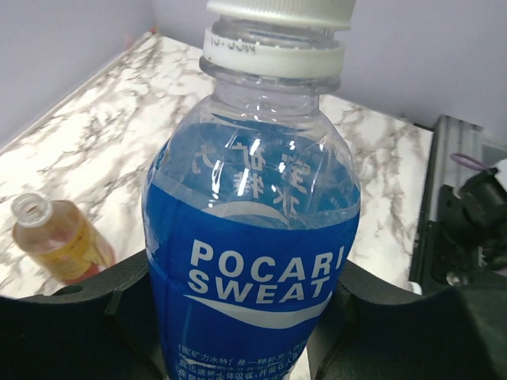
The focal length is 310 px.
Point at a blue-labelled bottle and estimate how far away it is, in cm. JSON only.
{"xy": [252, 195], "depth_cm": 6.3}
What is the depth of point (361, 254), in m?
0.494
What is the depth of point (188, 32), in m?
0.796
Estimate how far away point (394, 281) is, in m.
0.474
